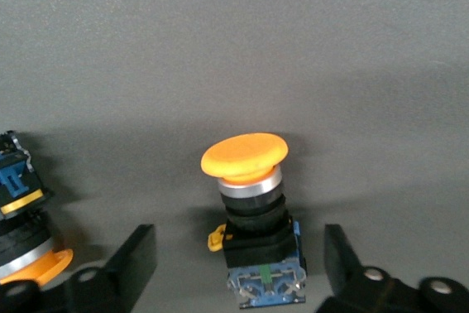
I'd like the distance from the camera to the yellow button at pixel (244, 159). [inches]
5.5
